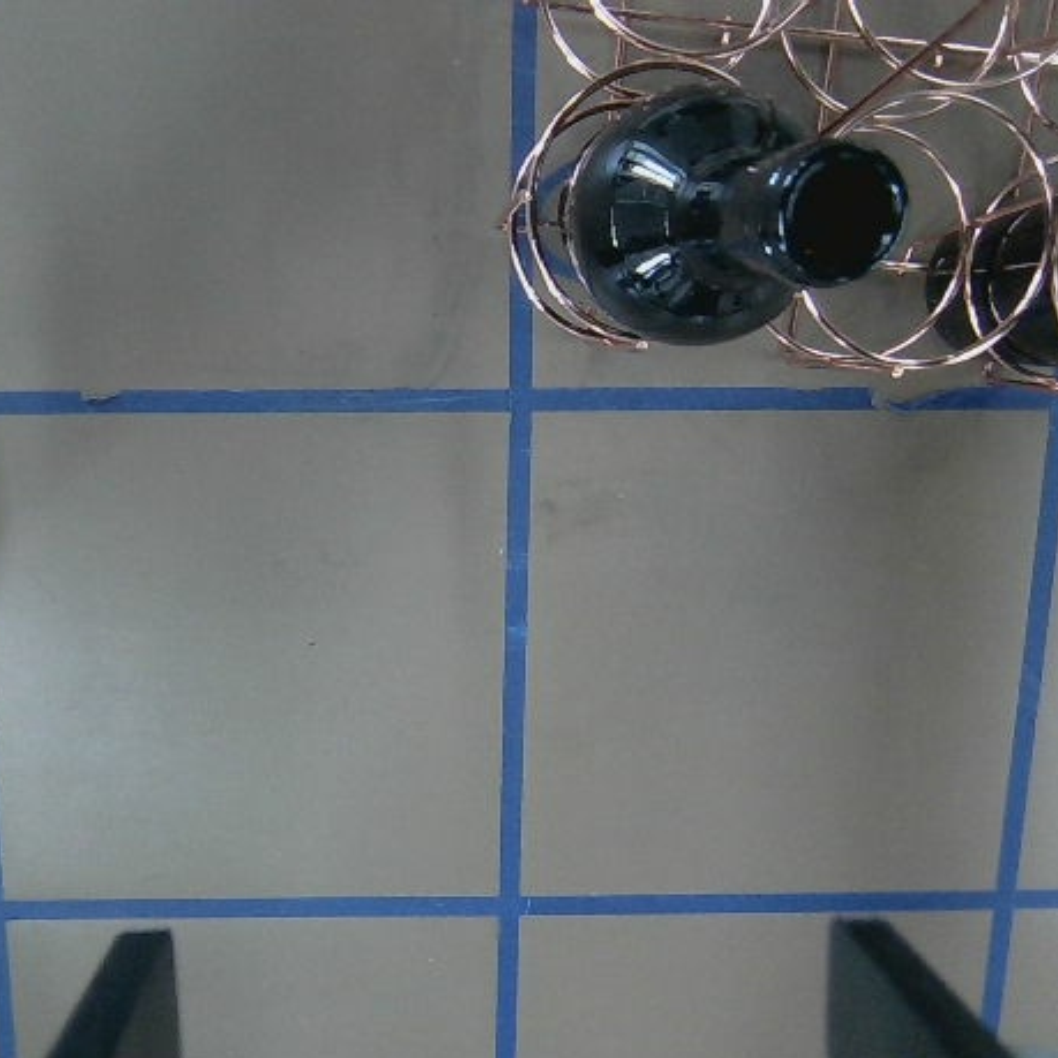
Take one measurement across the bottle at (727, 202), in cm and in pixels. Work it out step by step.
True span ~ 6.6 cm
Edges: (671, 92), (782, 310)
Span in pixels = sqrt((782 - 671)**2 + (310 - 92)**2) = 245 px
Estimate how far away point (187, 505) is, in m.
0.47
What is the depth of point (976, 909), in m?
0.51
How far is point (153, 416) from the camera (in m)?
0.46
